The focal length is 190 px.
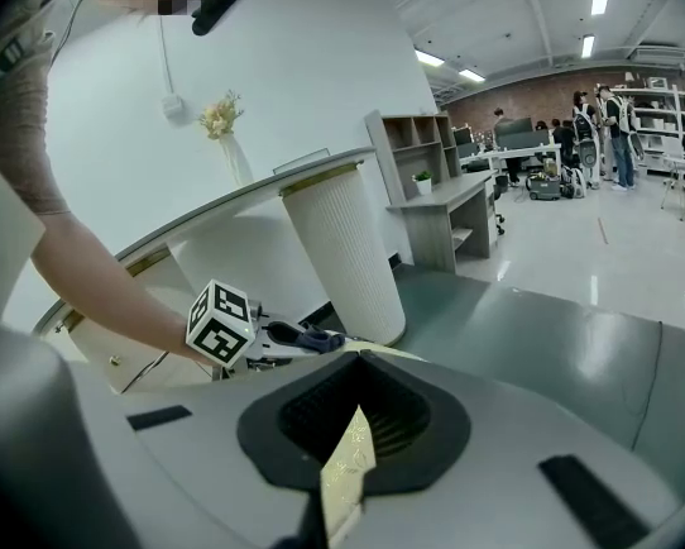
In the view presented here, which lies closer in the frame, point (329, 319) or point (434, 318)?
point (434, 318)

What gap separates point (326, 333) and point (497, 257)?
177.0 centimetres

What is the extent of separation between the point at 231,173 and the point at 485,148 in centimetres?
397.8

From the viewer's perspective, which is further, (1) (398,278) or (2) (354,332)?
(1) (398,278)

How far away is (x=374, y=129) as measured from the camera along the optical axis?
971mm

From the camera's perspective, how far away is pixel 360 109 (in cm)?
95.1

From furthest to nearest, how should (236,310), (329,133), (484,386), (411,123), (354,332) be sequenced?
1. (411,123)
2. (329,133)
3. (354,332)
4. (236,310)
5. (484,386)

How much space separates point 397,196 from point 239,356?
1205mm

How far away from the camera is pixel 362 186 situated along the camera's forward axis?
1.863 feet

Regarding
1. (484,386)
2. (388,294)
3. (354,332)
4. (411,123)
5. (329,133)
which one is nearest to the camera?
(484,386)

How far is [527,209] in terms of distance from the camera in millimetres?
1808

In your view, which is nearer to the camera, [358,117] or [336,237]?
[336,237]

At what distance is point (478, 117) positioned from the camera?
3329mm

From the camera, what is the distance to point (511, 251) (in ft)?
4.48

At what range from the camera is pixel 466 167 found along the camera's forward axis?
304.6cm

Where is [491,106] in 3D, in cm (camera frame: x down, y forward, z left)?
(-419.0, 292.7, -367.7)

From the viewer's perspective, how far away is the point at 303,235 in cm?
62.1

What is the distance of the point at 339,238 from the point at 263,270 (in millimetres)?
520

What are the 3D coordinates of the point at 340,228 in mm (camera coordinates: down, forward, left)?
(-140, 568, 7)

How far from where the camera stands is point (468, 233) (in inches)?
53.85

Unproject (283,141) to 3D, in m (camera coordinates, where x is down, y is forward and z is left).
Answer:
(-0.650, 0.804, 0.303)

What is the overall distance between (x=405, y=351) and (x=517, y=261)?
4.457 feet

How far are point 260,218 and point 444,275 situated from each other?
1.06 m
